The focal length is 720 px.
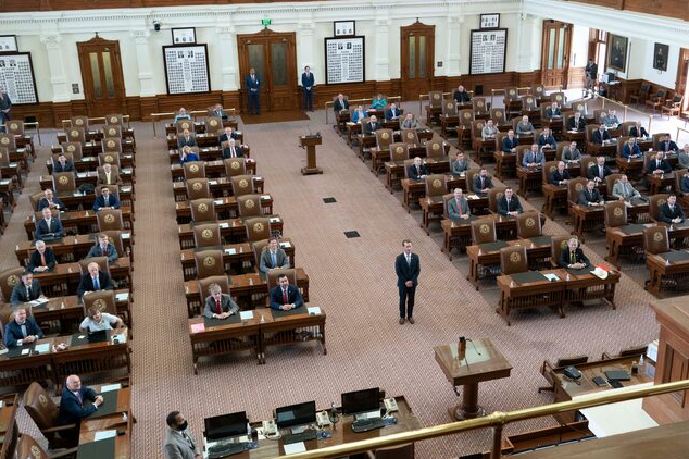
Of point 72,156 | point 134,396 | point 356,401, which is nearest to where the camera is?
point 356,401

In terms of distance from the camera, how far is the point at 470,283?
12138 mm

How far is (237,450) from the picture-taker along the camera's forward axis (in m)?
7.32

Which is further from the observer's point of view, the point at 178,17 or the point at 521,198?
the point at 178,17

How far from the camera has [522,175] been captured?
51.4 ft

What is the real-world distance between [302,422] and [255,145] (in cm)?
1397

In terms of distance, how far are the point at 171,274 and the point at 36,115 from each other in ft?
43.0

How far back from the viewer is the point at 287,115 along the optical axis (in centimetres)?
2397

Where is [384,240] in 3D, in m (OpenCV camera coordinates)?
(0.77, 0.22, 13.94)

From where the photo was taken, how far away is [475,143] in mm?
18145

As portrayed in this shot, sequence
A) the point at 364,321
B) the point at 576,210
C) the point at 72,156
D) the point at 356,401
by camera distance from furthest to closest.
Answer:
the point at 72,156 > the point at 576,210 > the point at 364,321 > the point at 356,401

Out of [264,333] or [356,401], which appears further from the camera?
[264,333]

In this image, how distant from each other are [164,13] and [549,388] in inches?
718

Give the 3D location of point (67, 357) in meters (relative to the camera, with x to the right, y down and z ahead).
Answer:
(-3.51, 1.62, 9.32)

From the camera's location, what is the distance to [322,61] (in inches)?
968

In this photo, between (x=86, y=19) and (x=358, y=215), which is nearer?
(x=358, y=215)

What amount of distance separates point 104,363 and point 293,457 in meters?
7.56

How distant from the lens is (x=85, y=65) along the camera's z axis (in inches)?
905

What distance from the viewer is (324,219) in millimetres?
15082

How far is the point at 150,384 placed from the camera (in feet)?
31.5

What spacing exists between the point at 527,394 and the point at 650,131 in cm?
1482

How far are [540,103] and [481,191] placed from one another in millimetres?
8331

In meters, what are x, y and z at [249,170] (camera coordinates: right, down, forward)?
(-2.17, -1.36, 16.55)
